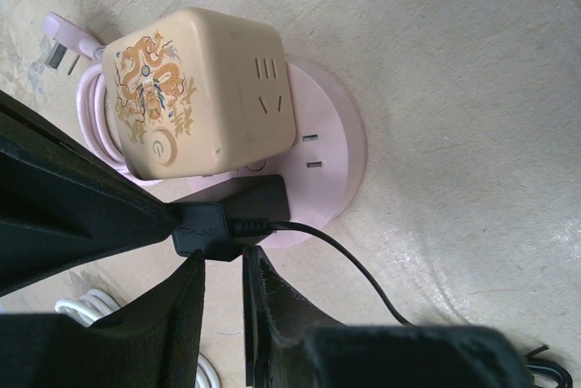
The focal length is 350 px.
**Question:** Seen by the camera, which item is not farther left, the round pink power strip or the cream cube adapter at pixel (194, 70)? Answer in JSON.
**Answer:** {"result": "the round pink power strip"}

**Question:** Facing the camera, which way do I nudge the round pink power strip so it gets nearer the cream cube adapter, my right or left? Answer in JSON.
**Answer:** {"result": "right"}

